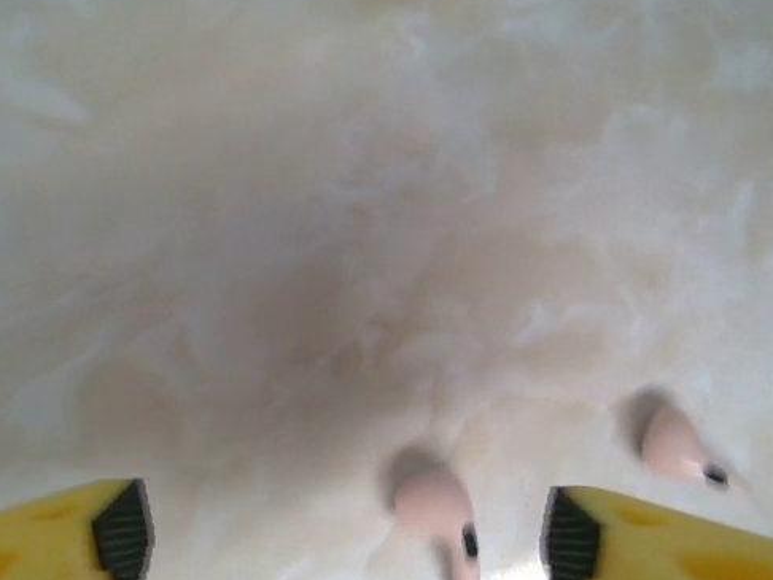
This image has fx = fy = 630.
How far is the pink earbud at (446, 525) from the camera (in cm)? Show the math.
Actual size ≈ 2.6 cm
Edge pixels: (412, 477), (478, 571)
Size in the image = √((478 − 412)² + (571 − 477)²) = 115 px
Depth = focal length × actual size / size in the image = 630 × 2.6 / 115 = 14.2 cm
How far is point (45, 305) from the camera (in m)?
0.130
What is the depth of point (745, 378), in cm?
16.0
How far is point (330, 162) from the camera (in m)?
0.144
